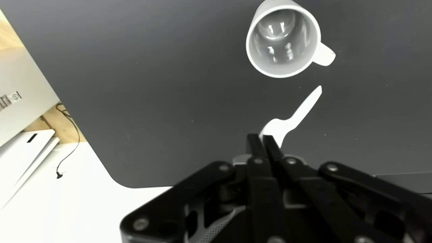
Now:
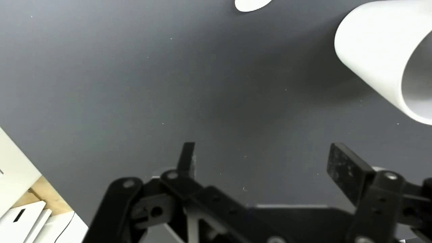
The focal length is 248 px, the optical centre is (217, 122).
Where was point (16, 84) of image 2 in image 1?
[39, 18]
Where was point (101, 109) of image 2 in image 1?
[95, 45]
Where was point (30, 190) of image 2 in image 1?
[42, 118]
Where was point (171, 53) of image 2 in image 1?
[145, 12]
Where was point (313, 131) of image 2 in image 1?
[241, 84]
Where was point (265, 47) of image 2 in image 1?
[208, 17]
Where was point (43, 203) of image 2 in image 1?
[52, 131]
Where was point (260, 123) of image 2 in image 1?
[204, 72]
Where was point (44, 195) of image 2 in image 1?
[54, 125]
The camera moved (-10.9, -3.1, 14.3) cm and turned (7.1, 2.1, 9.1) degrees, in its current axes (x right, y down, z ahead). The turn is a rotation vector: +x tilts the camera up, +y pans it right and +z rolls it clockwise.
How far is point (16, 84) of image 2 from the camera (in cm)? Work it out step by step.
In image 1: (39, 18)
Lens distortion: small
Corrected for the turn = (39, 18) rotated by (-7.1, -2.1, -9.1) degrees = (20, 79)
Parallax in y = 79 - 84 = -5 px, too small to triangulate
Depth ≈ 31.3 cm
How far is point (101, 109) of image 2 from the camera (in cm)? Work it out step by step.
In image 1: (95, 45)
Lens distortion: small
Corrected for the turn = (95, 45) rotated by (-7.1, -2.1, -9.1) degrees = (79, 97)
Parallax in x = 79 - 101 = -22 px
Pixels from centre = 79 - 217 = -138 px
Depth = (focal length × move right - pixels from centre × move ahead) / parallax = (248 × (-10.9) - (-138) × 14.3) / (-22) = (-2703.2 - (-1973.4)) / (-22) = -729.8 / (-22) = 33.2 cm
